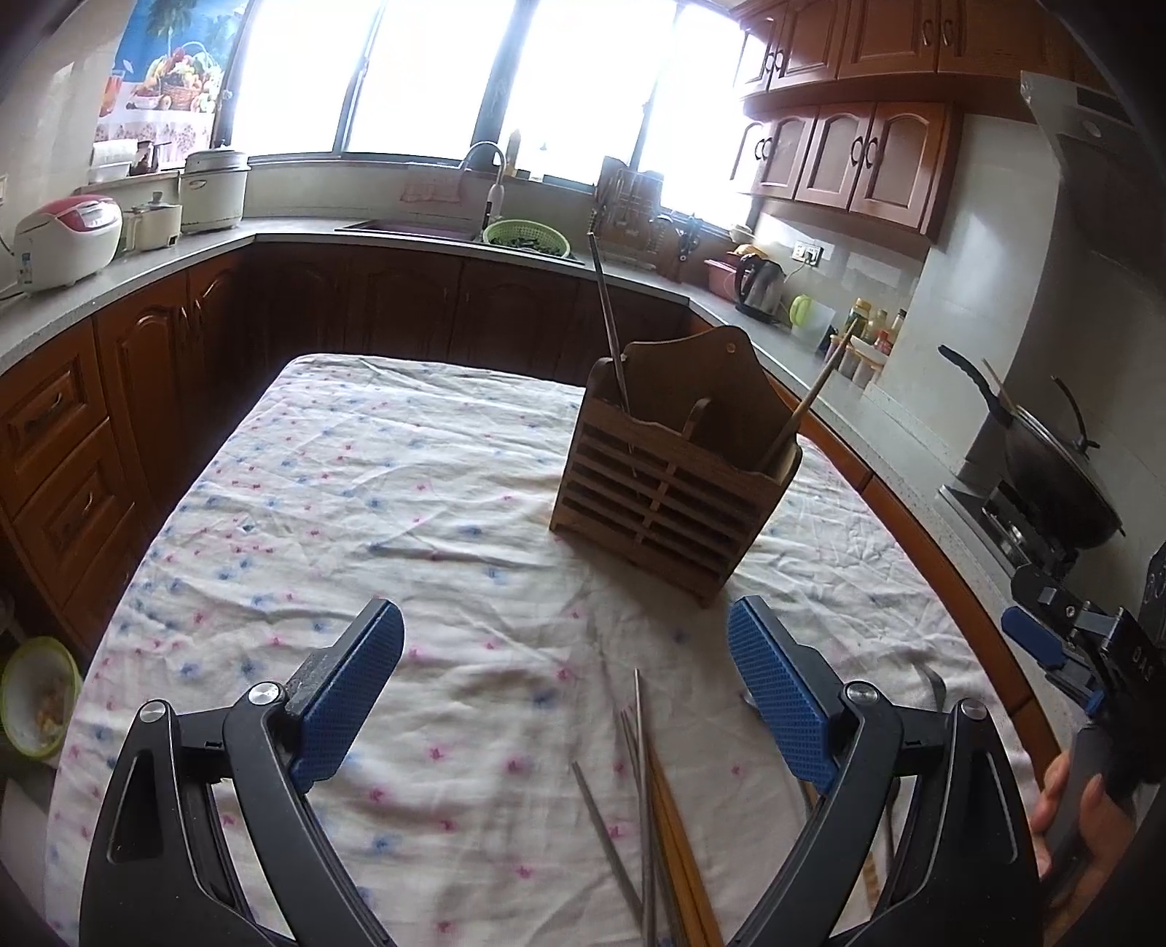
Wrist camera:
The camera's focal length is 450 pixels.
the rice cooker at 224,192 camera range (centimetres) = 94.0
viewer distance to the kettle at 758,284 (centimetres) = 136.0
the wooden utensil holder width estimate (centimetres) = 14.4
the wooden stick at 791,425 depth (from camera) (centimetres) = 29.0
